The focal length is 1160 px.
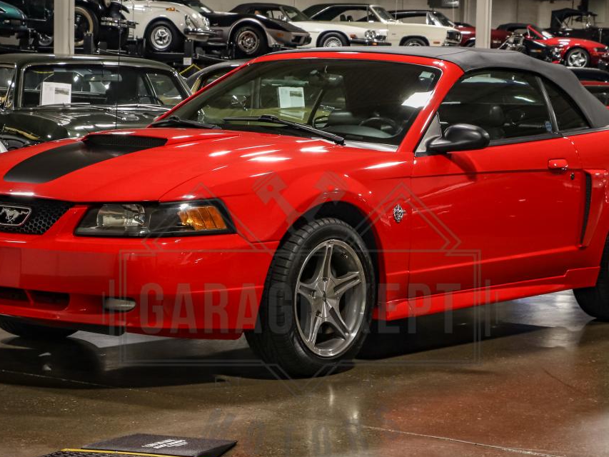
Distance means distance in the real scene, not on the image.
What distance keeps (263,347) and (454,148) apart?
1251mm

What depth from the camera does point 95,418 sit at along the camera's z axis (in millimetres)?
4146

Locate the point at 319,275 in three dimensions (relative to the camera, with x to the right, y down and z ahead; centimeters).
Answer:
(6, 19, 476)

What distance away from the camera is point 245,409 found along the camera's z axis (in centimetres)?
432

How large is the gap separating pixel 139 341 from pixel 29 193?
1253mm

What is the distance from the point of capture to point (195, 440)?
3757mm

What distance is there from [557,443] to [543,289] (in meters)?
1.89

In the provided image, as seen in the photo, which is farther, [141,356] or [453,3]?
[453,3]

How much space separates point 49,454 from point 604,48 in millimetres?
25757

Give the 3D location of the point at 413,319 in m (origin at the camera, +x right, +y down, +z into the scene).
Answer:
(0.59, 0.49, 6.25)

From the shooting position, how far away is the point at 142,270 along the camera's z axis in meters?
4.30

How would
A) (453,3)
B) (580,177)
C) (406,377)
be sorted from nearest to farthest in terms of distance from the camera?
(406,377), (580,177), (453,3)

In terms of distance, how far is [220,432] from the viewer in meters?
4.00

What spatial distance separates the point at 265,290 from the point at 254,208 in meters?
0.33

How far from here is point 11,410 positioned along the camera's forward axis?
13.9 feet

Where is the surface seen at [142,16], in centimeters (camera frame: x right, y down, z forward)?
(-308, -402, 2195)

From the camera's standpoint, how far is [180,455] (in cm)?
356

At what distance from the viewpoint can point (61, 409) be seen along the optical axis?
14.0 ft

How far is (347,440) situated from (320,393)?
66 cm

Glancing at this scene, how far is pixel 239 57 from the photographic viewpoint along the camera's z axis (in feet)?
75.8

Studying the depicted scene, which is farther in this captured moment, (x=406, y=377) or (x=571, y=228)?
(x=571, y=228)

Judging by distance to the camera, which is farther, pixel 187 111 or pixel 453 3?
pixel 453 3

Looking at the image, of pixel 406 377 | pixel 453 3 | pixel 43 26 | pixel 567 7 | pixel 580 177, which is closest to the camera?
pixel 406 377
